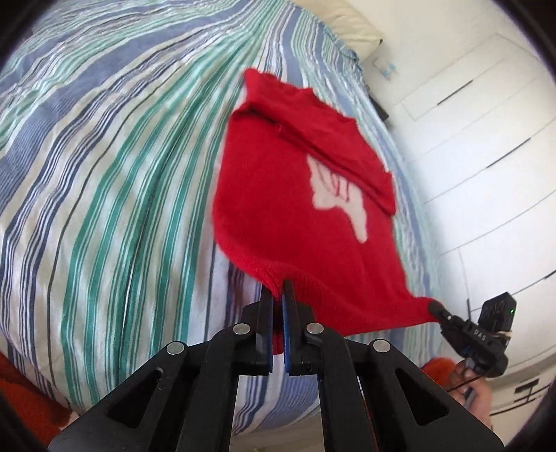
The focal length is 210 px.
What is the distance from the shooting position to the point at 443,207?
1.069 metres

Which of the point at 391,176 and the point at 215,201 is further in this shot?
the point at 391,176

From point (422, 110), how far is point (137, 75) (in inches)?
81.26

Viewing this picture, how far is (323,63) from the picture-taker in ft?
2.645

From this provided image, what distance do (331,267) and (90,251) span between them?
0.741ft

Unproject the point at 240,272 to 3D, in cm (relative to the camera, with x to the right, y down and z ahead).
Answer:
(-2.9, 3.4, 17.5)

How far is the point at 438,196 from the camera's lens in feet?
3.670

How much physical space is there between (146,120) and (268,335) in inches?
8.78

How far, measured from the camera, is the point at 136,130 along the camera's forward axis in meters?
0.162

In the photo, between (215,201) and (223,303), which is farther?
(215,201)

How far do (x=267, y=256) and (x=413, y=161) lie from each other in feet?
5.565

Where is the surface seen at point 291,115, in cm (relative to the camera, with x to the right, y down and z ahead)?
(2.6, -18.2, 30.6)

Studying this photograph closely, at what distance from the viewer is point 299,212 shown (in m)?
0.233

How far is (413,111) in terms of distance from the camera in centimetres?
143.3

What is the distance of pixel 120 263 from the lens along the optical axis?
0.122 meters

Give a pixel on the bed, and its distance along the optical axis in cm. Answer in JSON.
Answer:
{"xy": [104, 167], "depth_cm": 13.4}

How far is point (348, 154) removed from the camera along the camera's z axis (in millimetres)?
361

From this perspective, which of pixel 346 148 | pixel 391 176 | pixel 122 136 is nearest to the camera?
pixel 122 136
